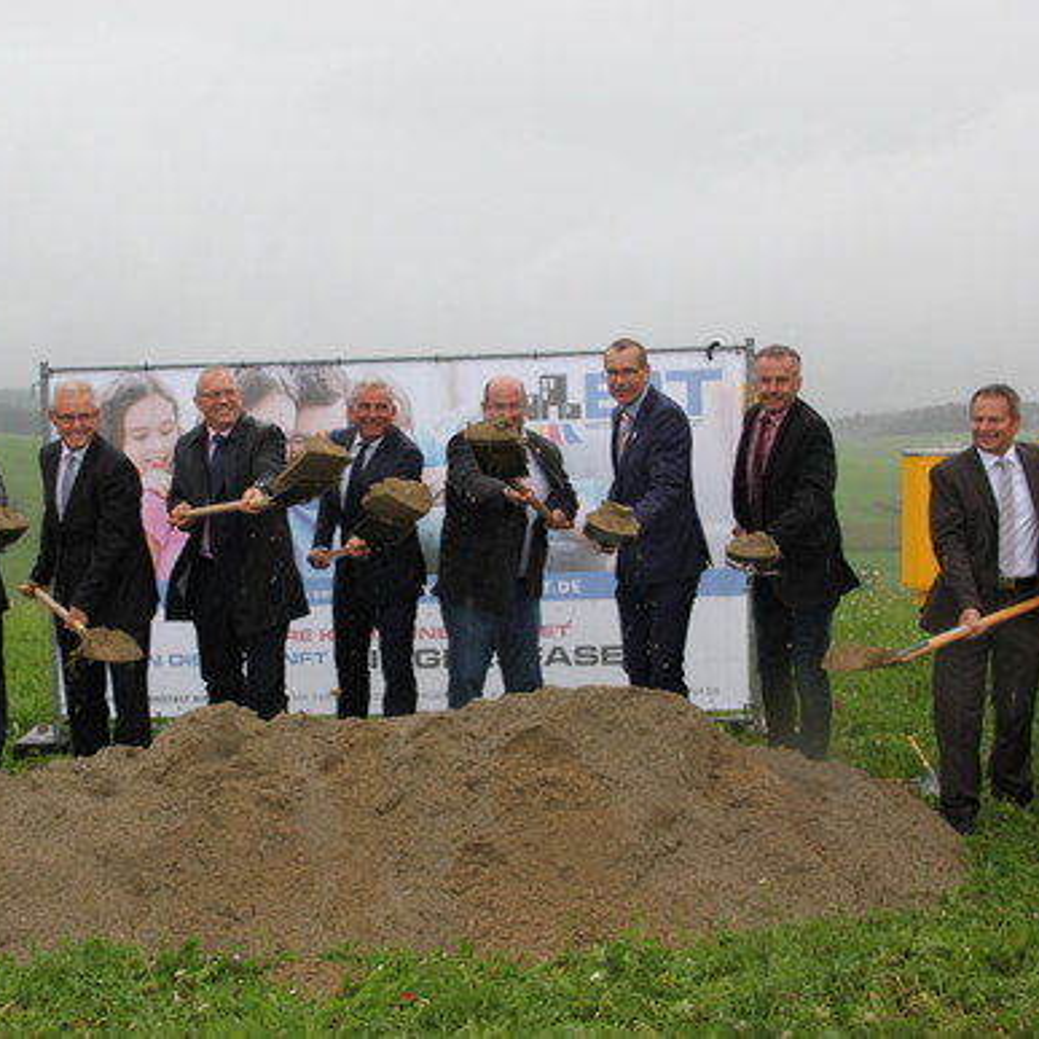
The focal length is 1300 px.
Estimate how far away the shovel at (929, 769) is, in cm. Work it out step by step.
Edges: (915, 734), (924, 796)
True span: about 31.8 cm
Span in pixels = sqrt((924 - 915)^2 + (796 - 734)^2) = 63 px
Depth = focal length * true span / span in pixels = 1300 * 31.8 / 63 = 656.2 cm
